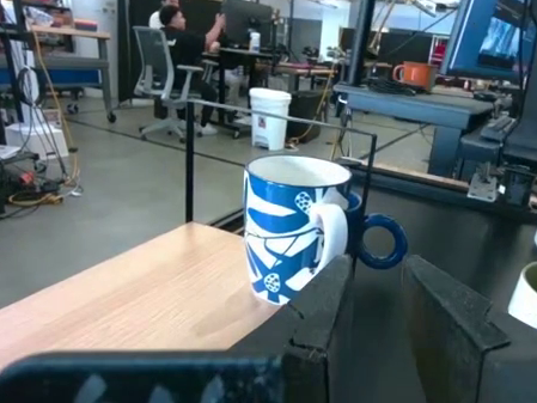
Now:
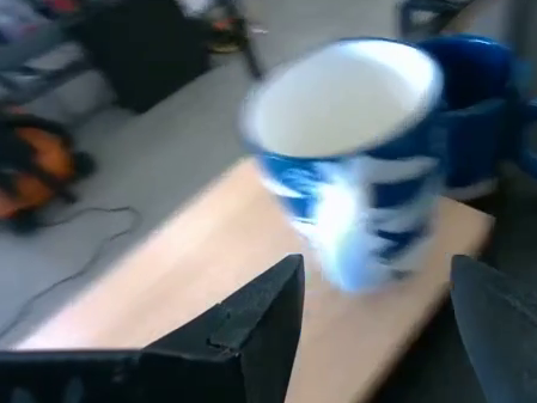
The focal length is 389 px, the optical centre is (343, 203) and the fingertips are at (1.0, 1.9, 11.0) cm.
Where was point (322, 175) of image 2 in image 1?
[315, 197]
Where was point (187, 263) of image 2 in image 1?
[127, 288]
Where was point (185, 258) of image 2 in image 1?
[123, 286]
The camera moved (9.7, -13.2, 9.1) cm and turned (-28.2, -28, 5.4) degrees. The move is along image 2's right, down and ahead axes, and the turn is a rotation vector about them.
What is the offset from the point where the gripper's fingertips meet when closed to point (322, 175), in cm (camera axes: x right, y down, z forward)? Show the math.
Same point in image 1: (315, 197)
Lens distortion: small
Without the rotation = (315, 197) rotated by (28.2, 28, -5.4) degrees = (519, -37)
Shift in y = -37 - 175 = -212 px
Pixels from centre = -37 - 203 = -240 px
Depth = (focal length * move down - pixels from centre * move ahead) / shift = (389 * (-13.2) - (-240) * 9.1) / (-212) = (-5134.8 - (-2184)) / (-212) = -2950.8 / (-212) = 13.9 cm
Right of the camera = (x - centre x) * depth / focal length = (322 - 343) * 13.9 / 389 = -0.8 cm
Down from the camera = (y - centre y) * depth / focal length = (175 - 203) * 13.9 / 389 = -1.0 cm
Offset = (right, down, depth) - fingertips = (-0.8, -1.0, 13.9) - (1.0, 1.9, 11.0) = (-1.8, -2.9, 2.9) cm
Between the fingers? no
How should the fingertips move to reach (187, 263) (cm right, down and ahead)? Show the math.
Same point in image 1: (127, 288)
Lens distortion: small
Without the rotation = (127, 288) rotated by (28.2, 28, -5.4) degrees = (337, 100)
Shift in y = 100 - 263 = -163 px
Pixels from centre = 100 - 203 = -103 px
Depth = (focal length * move down - pixels from centre * move ahead) / shift = (389 * (-13.2) - (-103) * 9.1) / (-163) = (-5134.8 - (-937.3)) / (-163) = -4197.5 / (-163) = 25.8 cm
Right of the camera = (x - centre x) * depth / focal length = (187 - 343) * 25.8 / 389 = -10.3 cm
Down from the camera = (y - centre y) * depth / focal length = (263 - 203) * 25.8 / 389 = 4.0 cm
Offset = (right, down, depth) - fingertips = (-10.3, 4.0, 25.8) - (1.0, 1.9, 11.0) = (-11.3, 2.1, 14.8) cm
Between the fingers? no
